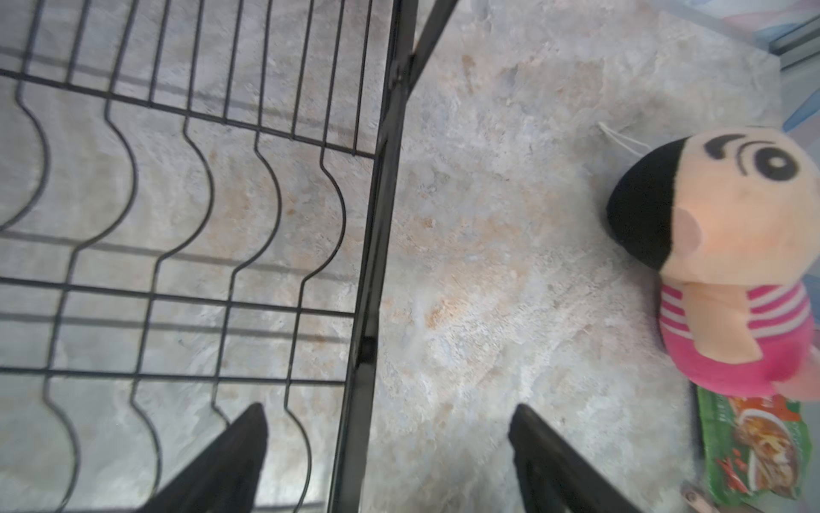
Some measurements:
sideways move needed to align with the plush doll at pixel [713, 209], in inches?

I'd say 7.5 in to the right.

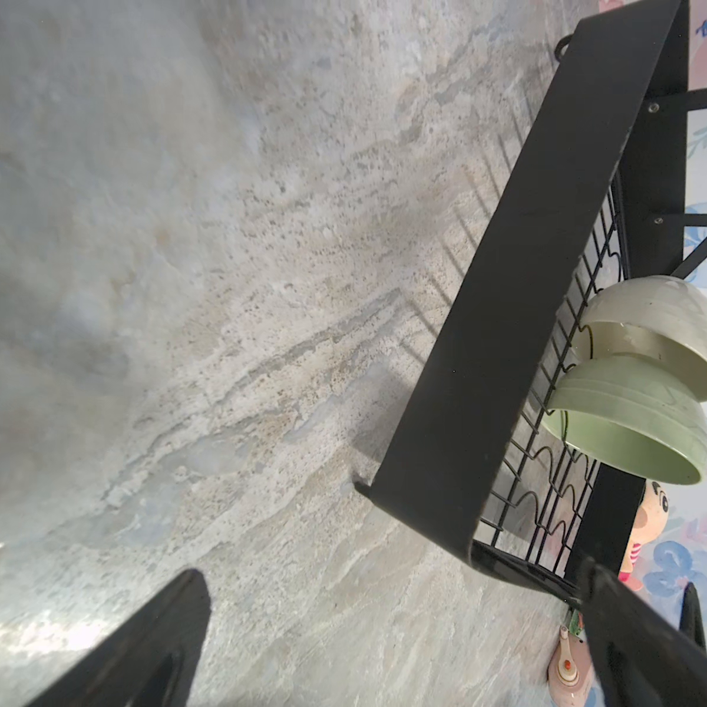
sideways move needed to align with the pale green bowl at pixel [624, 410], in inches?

I'd say 5.8 in to the right.

